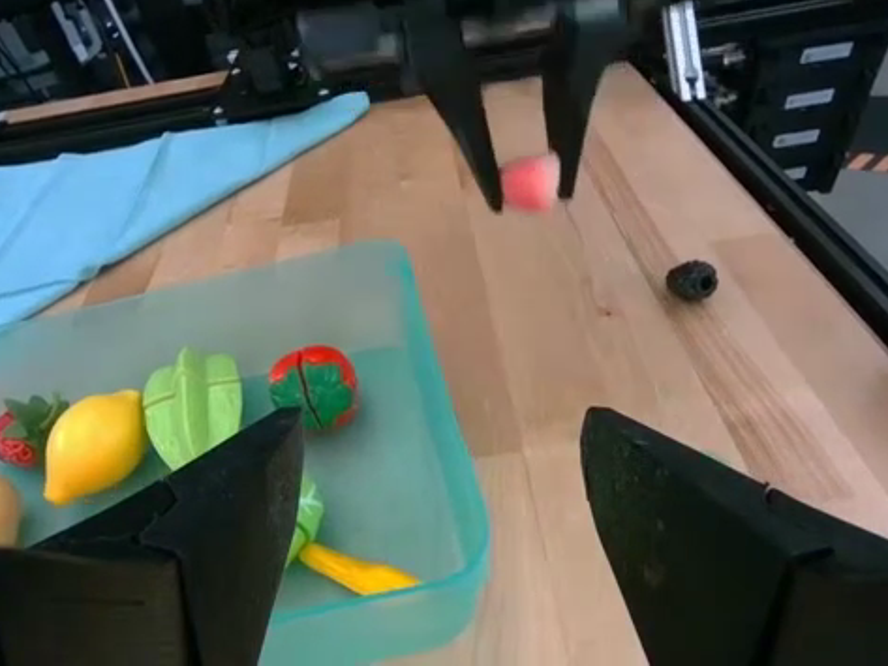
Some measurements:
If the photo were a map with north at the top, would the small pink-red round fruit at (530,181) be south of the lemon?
no
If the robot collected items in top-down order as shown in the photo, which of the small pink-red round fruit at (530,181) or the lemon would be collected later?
the lemon
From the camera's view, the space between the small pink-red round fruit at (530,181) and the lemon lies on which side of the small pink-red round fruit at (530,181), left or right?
left
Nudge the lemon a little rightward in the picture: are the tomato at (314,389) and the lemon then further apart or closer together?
closer together
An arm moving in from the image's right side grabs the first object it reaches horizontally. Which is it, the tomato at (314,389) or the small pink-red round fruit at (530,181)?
the small pink-red round fruit
